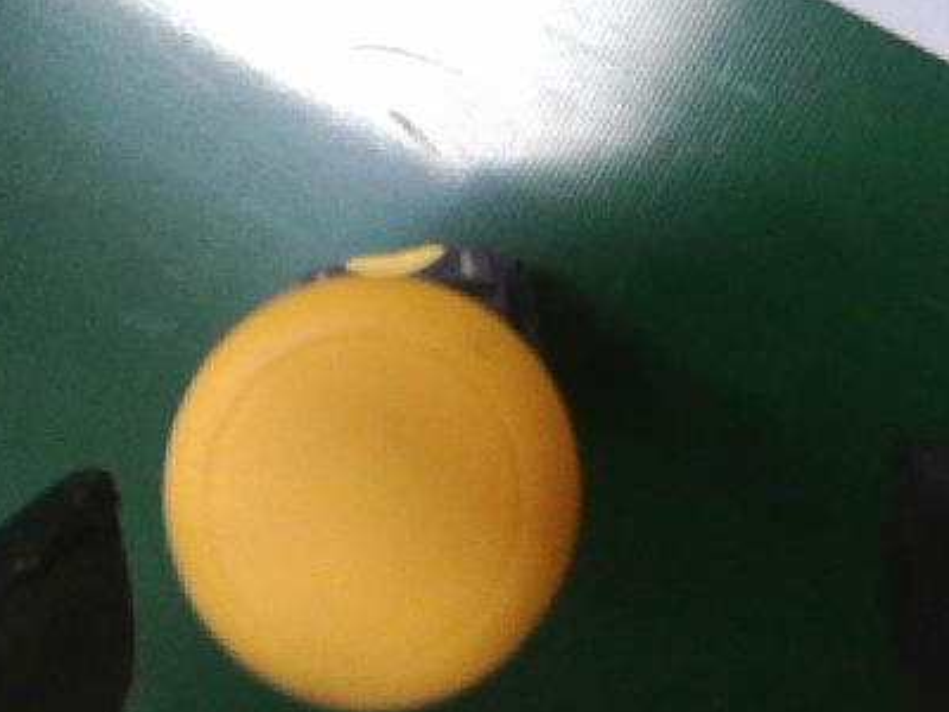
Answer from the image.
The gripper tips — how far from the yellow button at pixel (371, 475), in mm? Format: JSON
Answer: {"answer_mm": 28}
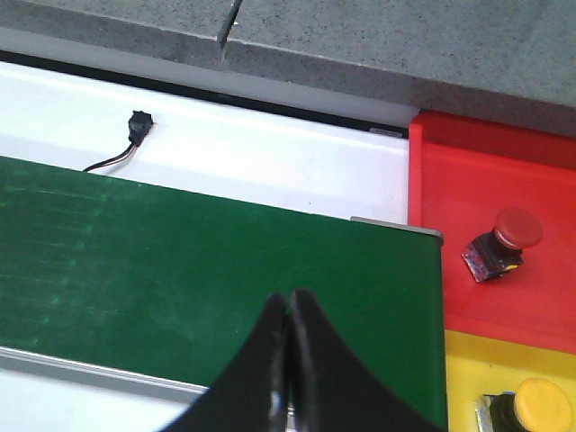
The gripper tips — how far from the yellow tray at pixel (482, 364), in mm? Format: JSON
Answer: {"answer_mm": 328}
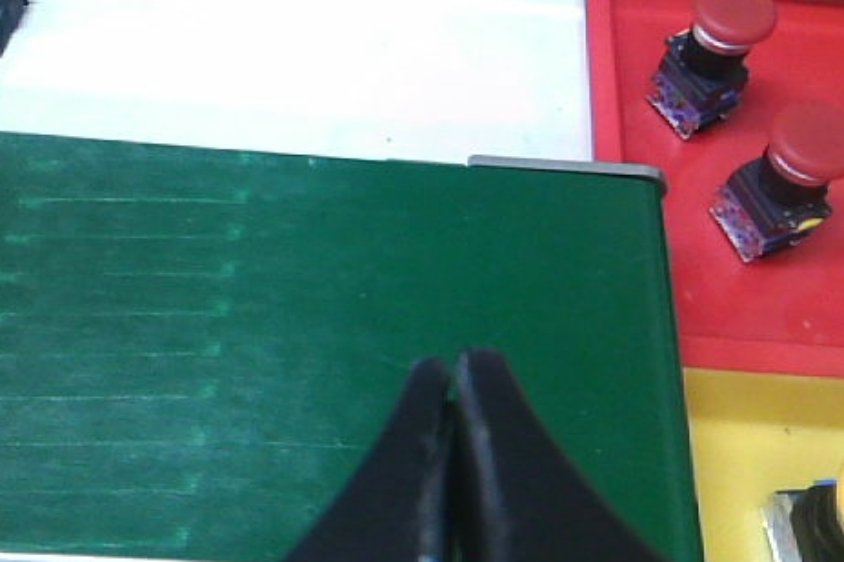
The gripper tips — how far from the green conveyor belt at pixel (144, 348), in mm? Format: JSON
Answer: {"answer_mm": 211}
